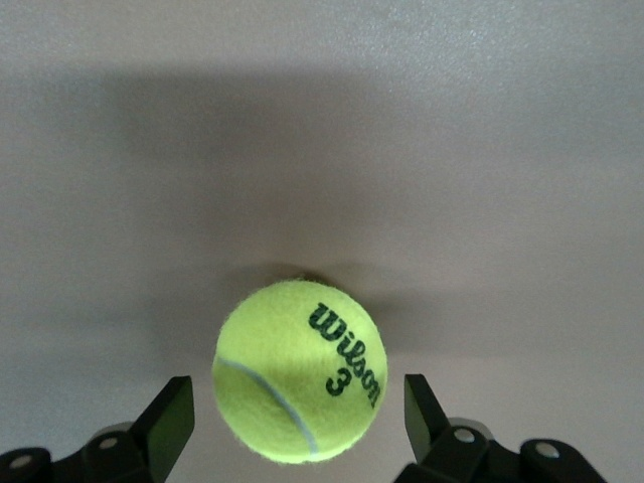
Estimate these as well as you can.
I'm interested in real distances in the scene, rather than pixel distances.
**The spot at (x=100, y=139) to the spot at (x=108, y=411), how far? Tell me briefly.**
Around 14.7 cm, point to point.

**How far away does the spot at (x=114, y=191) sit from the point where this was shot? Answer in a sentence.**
It's roughly 16.0 cm from the lens.

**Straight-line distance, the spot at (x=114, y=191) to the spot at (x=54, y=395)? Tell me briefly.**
About 12.5 cm.

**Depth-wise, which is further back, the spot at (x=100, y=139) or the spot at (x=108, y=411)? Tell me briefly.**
Farther: the spot at (x=108, y=411)

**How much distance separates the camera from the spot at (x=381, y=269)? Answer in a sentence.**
The spot at (x=381, y=269) sits about 17.4 cm away.

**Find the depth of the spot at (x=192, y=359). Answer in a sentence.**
I'd say 19.5 cm.

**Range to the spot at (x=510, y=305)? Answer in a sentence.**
I'd estimate 18.1 cm.

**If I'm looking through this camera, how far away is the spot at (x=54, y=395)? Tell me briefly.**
About 20.5 cm.

